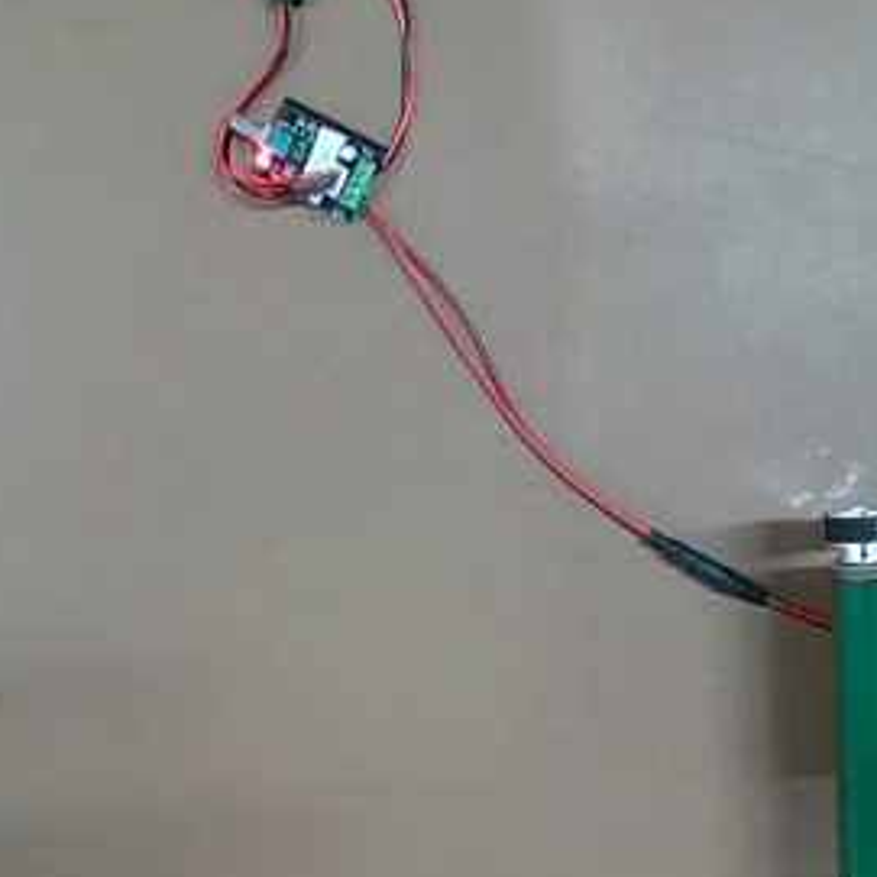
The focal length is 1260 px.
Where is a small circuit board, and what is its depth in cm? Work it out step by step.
Position in the image: (309, 144)
Endpoints: (263, 131), (369, 187)
Apparent size = √((369 − 263)² + (187 − 131)²) = 120 px
Actual size ≈ 5.0 cm
Distance = focal length × actual size / apparent size = 1260 × 5.0 / 120 = 52.5 cm
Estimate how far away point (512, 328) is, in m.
0.55
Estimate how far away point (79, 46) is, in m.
0.53
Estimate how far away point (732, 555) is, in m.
0.56
